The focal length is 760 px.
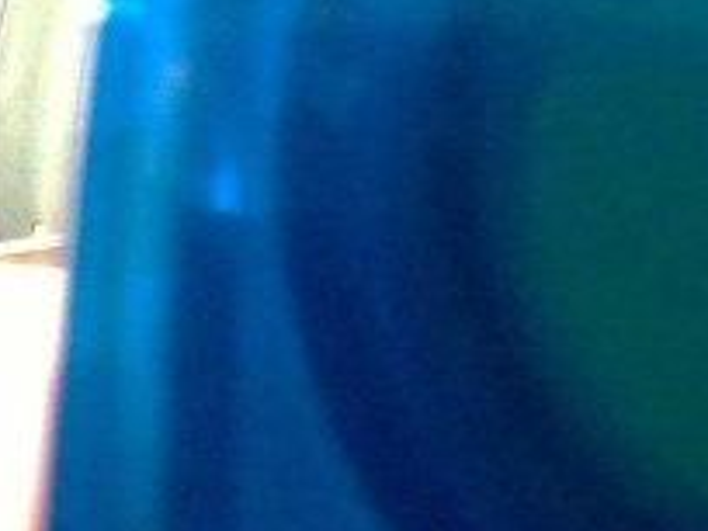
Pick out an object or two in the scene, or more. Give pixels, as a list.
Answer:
- translucent blue container [668,307]

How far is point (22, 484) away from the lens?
0.659 feet

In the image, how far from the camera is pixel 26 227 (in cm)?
20.8

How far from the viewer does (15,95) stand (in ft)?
0.704

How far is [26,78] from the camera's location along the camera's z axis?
215mm

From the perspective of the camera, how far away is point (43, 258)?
171 mm
